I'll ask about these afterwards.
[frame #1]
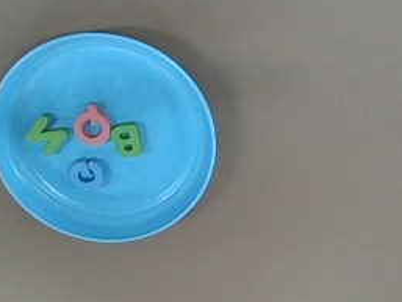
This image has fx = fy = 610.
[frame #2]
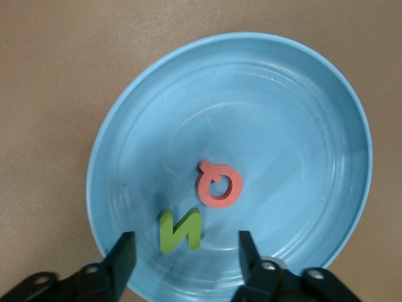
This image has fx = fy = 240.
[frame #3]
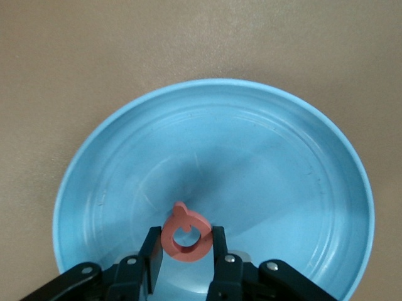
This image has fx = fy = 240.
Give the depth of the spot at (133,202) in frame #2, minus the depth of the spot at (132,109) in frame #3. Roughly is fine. 38 millimeters
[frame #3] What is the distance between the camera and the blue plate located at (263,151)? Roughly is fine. 160 millimeters
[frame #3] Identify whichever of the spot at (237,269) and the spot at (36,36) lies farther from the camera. the spot at (36,36)
